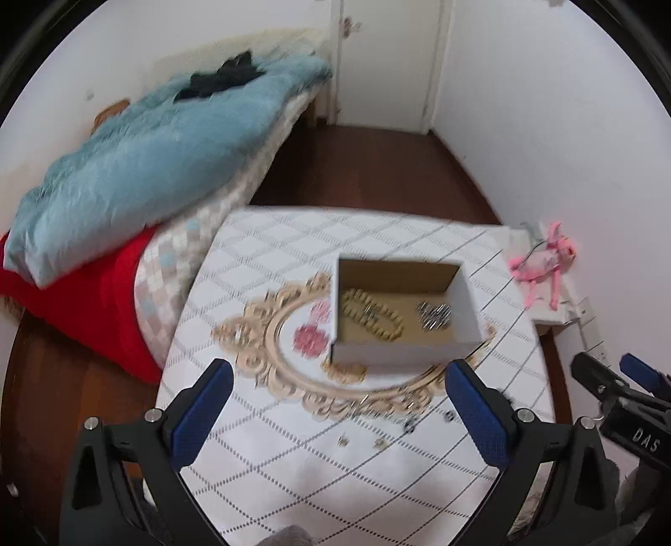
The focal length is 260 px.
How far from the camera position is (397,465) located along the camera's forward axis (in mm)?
230

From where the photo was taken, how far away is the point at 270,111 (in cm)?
64.0

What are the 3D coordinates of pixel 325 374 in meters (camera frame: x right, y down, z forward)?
(-0.015, 0.106, 0.296)

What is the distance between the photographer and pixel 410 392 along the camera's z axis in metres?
0.284

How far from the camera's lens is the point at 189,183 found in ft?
1.285

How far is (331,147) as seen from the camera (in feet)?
5.438

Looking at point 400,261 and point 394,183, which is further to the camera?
point 394,183

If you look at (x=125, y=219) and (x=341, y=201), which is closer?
(x=125, y=219)

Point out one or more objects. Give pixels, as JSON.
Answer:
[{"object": "red cloth", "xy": [105, 303]}]

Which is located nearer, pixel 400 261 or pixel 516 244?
pixel 400 261

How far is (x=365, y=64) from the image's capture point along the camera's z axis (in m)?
1.497

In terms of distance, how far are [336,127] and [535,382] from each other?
225.3 cm

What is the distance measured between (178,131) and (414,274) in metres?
0.543

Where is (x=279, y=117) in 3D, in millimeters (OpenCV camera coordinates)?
(-221, -634, 803)

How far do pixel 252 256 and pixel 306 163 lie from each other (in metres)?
1.300

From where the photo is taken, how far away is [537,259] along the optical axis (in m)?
0.699

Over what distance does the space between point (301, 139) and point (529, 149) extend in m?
1.568

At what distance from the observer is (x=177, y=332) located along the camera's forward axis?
0.311m
